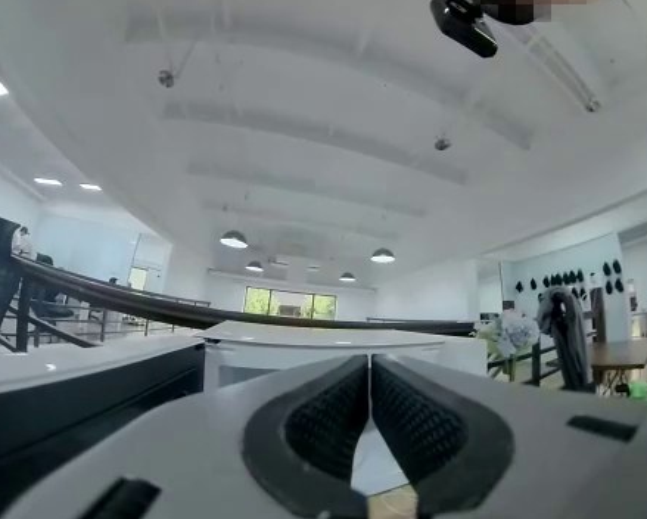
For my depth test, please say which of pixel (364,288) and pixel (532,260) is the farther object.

pixel (364,288)

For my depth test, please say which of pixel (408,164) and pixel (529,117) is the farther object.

pixel (408,164)

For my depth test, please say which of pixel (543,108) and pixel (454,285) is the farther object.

pixel (454,285)

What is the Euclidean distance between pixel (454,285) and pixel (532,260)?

7 feet

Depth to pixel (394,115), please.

9 feet

